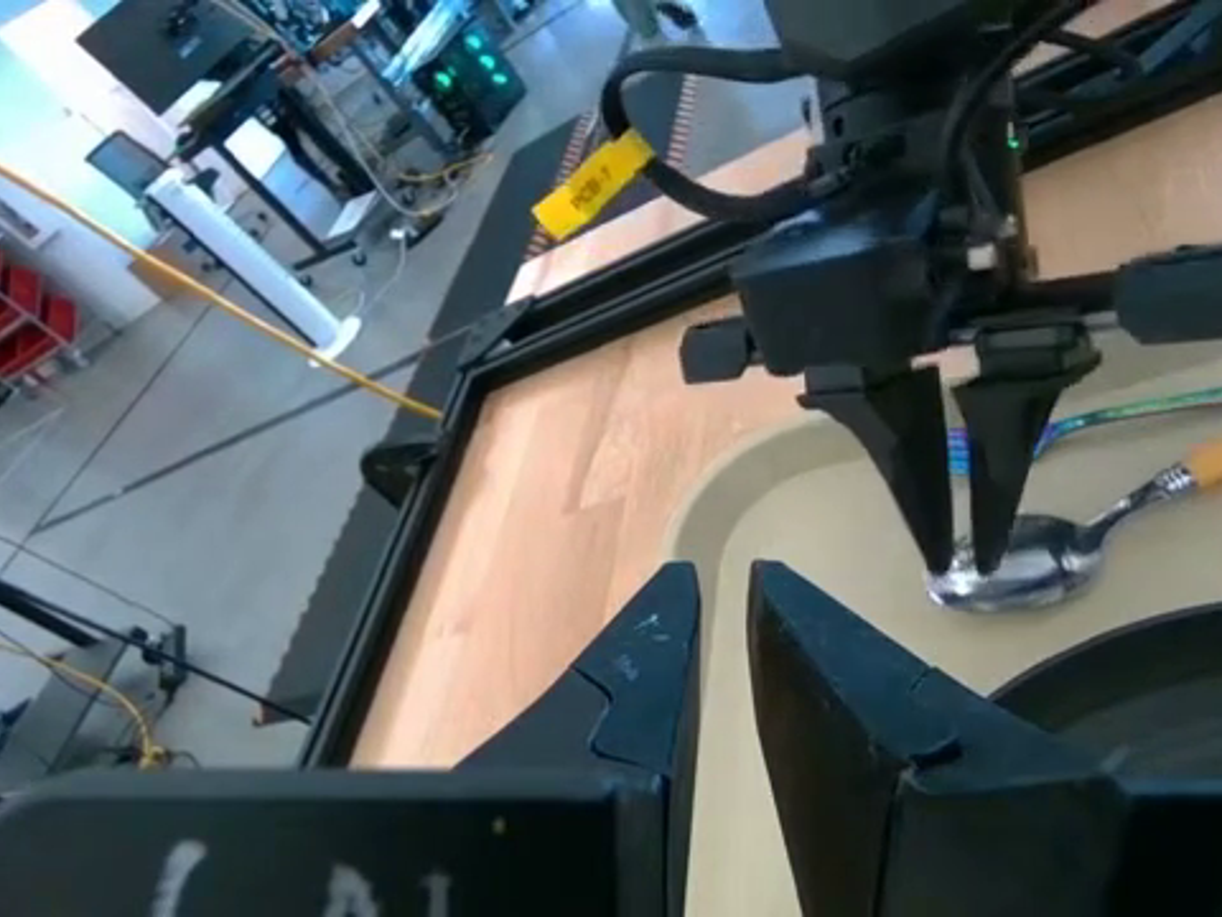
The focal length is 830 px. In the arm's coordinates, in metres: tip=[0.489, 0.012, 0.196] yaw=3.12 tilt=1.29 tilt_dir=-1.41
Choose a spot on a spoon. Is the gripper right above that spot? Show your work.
Spoon: at (1174, 485)
Where the gripper would land: below the image
Error right in the image ≈ 0.098 m
Error up in the image ≈ 0.153 m
Image right, in the arm's axes = (cos(yaw), sin(yaw)) = (cos(3.12), sin(3.12)) = (-1.000, 0.022)
Image up, in the arm's axes = (-sin(yaw), cos(yaw)) = (-0.022, -1.000)
Move = error right × image right + error up × image up = 0.098 × (-1.000, 0.022) + 0.153 × (-0.022, -1.000) = (-0.101, -0.151) m
New position = tip + move = (0.489, 0.012) + (-0.101, -0.151) = (0.388, -0.139) m
Distance to move = √((-0.101)² + (-0.151)²) = 0.182 m
Lined up (within 0.02 m)? 0.182 ≥ 0.02, so no
